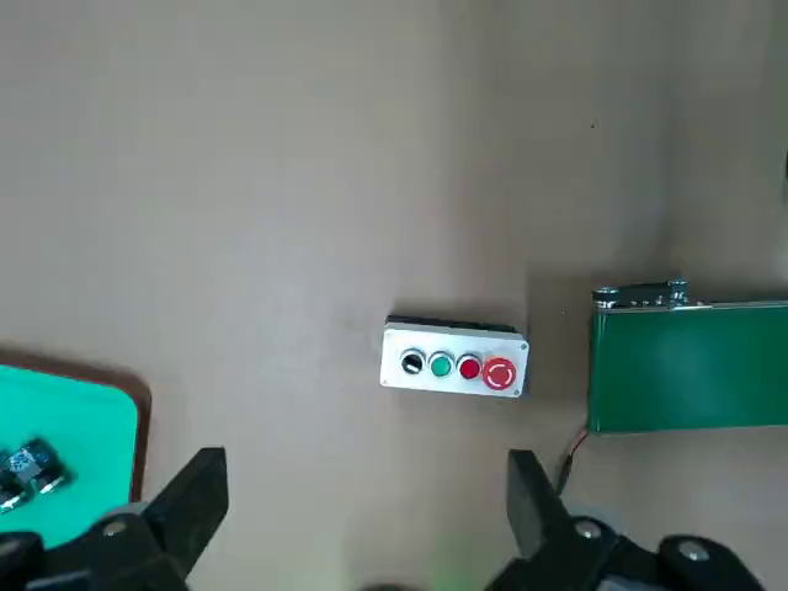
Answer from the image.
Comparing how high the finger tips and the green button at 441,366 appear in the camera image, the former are lower.
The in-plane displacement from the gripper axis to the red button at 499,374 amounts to 12 centimetres right and 8 centimetres down.
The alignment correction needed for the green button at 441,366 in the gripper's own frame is 5 centimetres right and 7 centimetres down.
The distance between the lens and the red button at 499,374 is 55 centimetres.
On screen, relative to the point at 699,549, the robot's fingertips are higher.
